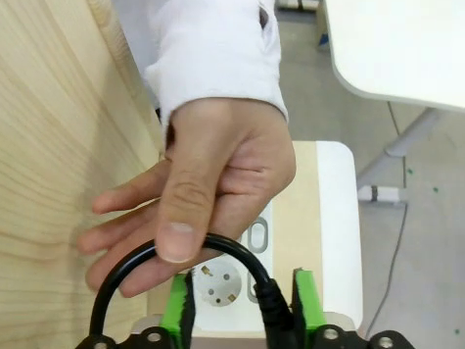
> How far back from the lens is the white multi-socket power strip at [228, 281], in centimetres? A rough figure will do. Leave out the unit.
29
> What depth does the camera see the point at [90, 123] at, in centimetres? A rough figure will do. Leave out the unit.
18
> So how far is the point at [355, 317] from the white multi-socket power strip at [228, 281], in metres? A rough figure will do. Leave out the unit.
0.13
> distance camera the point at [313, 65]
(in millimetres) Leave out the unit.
1510
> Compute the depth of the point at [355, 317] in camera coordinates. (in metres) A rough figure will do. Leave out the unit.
0.31
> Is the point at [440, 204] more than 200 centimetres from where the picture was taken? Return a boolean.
False
